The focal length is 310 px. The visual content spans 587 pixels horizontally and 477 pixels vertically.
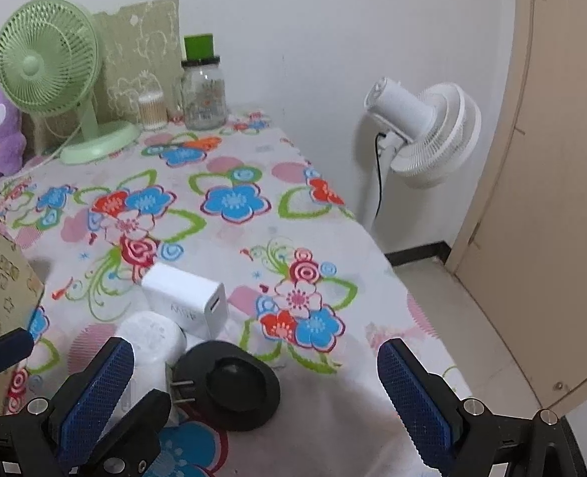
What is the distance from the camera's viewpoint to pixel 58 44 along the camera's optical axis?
283mm

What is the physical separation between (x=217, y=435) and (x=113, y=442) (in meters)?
0.106

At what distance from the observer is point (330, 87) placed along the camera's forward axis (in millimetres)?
710

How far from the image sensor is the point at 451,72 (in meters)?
0.766

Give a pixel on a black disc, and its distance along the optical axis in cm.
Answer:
(237, 385), 17.5 cm

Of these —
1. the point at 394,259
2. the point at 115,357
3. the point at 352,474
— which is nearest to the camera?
the point at 115,357

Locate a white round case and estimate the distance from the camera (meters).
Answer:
[152, 338], 0.189 meters

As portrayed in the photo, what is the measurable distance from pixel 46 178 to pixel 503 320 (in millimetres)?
1526

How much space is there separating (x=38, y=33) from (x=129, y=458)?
534 millimetres

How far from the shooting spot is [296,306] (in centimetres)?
24.6

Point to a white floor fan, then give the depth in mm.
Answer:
(432, 133), 615 mm

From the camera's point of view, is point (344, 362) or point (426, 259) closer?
point (344, 362)

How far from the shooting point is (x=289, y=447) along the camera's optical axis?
0.158 metres

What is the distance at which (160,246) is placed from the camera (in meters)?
0.288

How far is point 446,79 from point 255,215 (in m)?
0.835

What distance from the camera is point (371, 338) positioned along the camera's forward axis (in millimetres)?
225

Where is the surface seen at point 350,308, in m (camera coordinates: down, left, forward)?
(0.057, -0.048, 0.246)

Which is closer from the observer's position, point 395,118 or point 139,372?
point 139,372

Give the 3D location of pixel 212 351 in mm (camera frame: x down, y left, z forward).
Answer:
(78, 55, 197)

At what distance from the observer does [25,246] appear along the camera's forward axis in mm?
275
